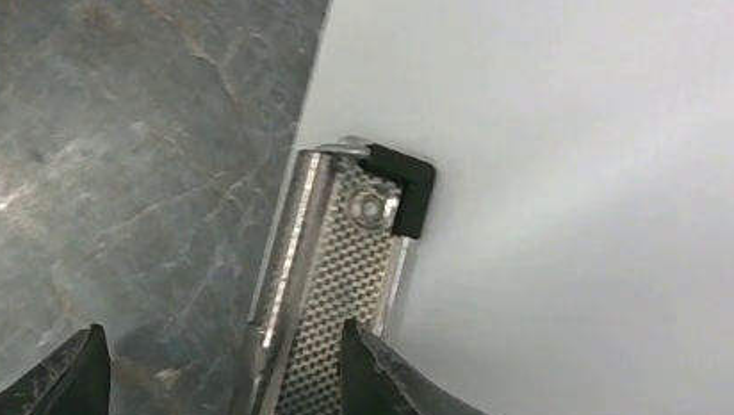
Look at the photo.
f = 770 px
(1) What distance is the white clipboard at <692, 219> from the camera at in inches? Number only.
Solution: 7.0
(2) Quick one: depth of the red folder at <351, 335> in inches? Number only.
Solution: No red folder in this image.
